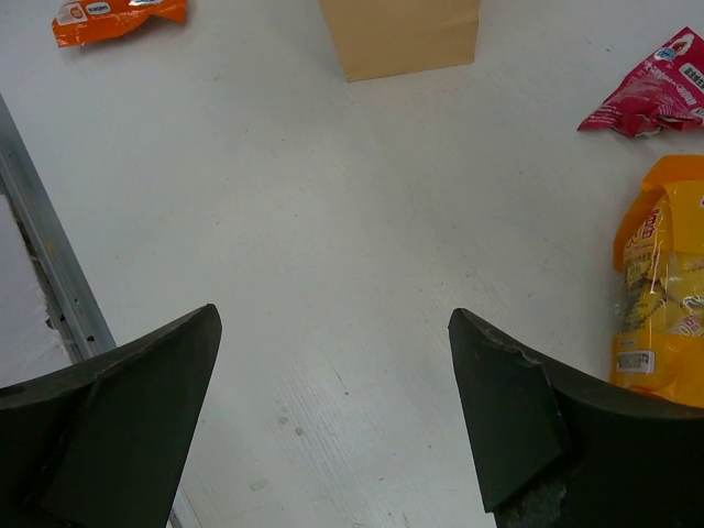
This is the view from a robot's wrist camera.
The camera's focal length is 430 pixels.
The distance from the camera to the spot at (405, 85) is 0.373 meters.
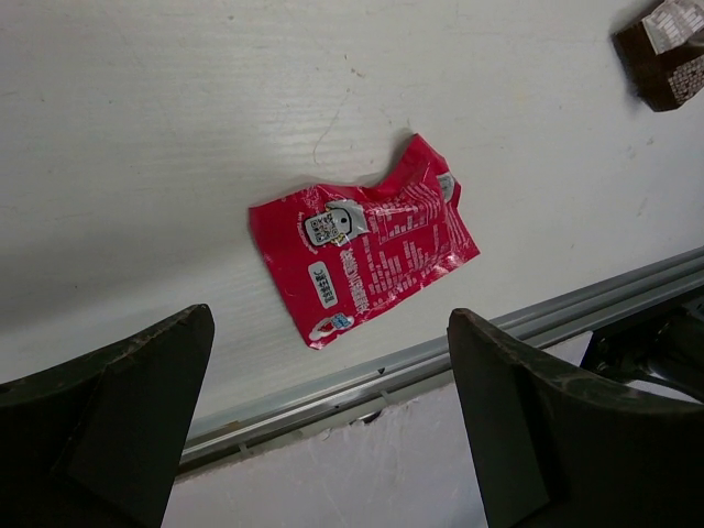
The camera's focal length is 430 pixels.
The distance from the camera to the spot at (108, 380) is 0.087 meters.
